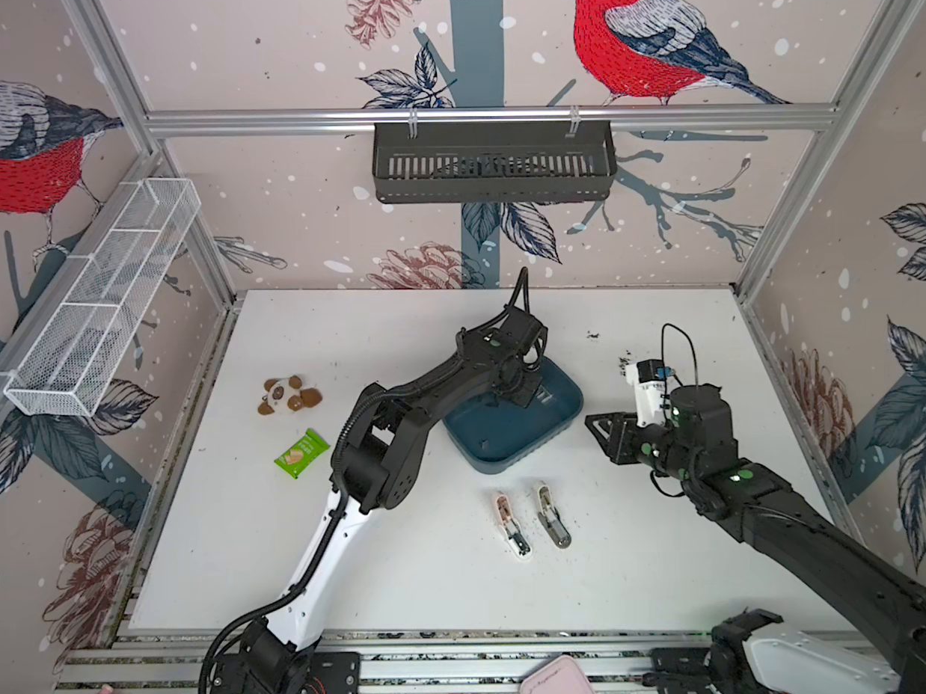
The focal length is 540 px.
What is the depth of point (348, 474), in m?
0.645
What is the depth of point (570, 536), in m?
0.873
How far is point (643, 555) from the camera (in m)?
0.862
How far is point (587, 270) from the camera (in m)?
1.237
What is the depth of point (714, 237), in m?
1.175
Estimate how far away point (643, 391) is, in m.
0.759
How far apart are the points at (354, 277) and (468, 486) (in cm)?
56.4
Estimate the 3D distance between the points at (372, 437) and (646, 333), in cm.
70.4
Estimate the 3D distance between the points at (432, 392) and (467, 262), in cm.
60.1
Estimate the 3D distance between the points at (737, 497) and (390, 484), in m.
0.385
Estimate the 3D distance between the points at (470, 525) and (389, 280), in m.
0.600
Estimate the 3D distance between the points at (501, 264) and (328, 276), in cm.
39.6
